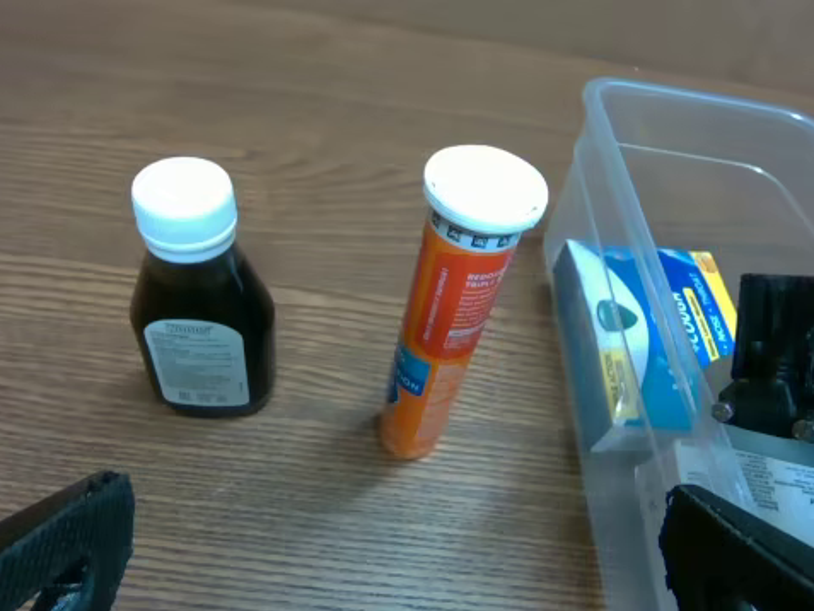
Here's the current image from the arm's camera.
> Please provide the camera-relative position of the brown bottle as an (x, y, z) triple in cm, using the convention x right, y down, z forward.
-6.5, -0.2, 18.6
